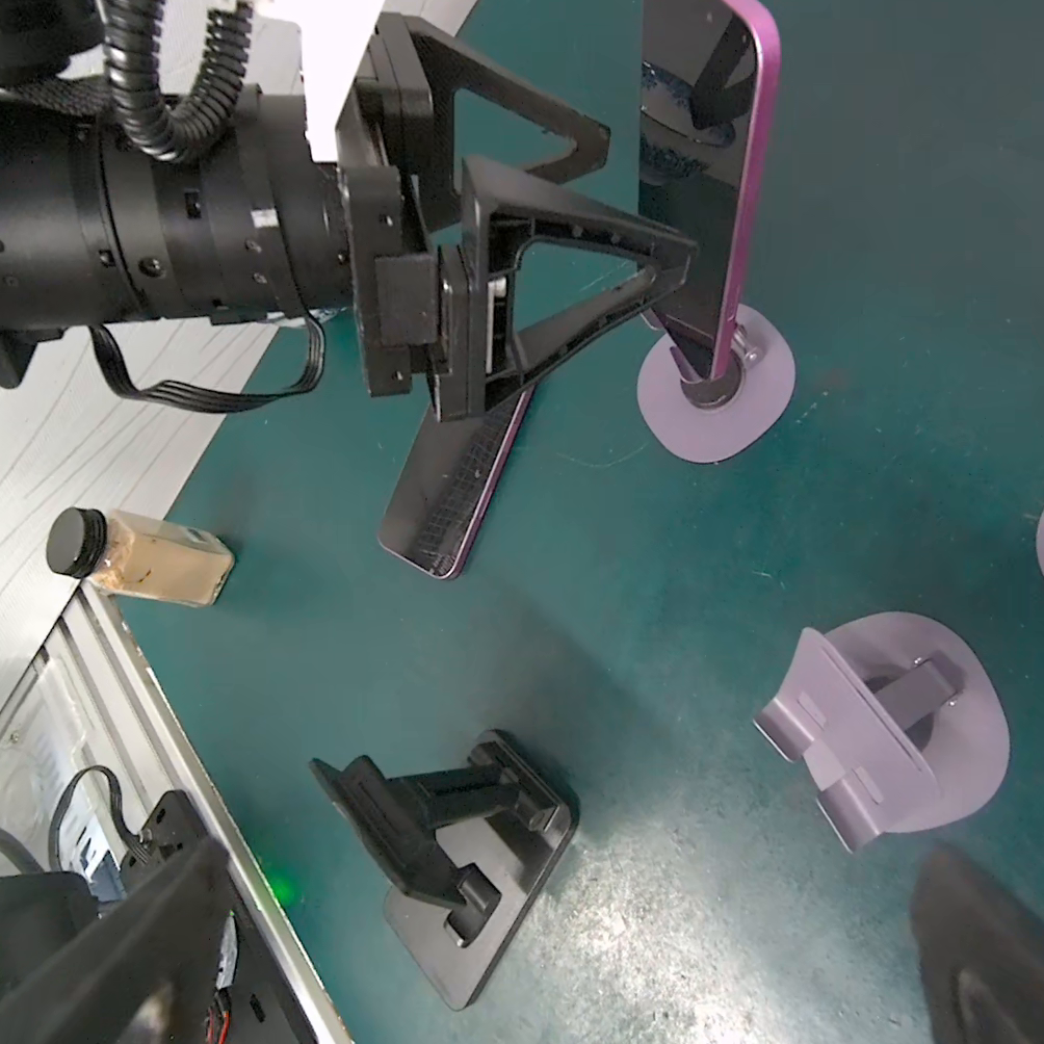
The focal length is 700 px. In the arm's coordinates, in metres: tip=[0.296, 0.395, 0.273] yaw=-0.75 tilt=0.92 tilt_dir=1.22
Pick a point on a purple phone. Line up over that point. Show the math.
Purple phone: at (709, 30)
Spot straight below the gripper: (829, 815)
Error right in the picture ≈ 0.018 m (as if seen from straight overhead; perspective puts the point's pixel left of the landing spot)
Error up in the picture ≈ 0.214 m
Picture right, in the arm's axes = (cos(yaw), sin(yaw)) = (cos(-0.75), sin(-0.75)) = (0.732, -0.682)
Picture up, in the arm's axes = (-sin(yaw), cos(yaw)) = (0.682, 0.732)
Move = error right × picture right + error up × picture up = 0.018 × (0.732, -0.682) + 0.214 × (0.682, 0.732) = (0.159, 0.144) m
New position = tip + move = (0.296, 0.395) + (0.159, 0.144) = (0.455, 0.539) m
Length of the move = √(0.159² + 0.144²) = 0.215 m
Lined up already (within 0.02 m)? 0.215 ≥ 0.02, so no
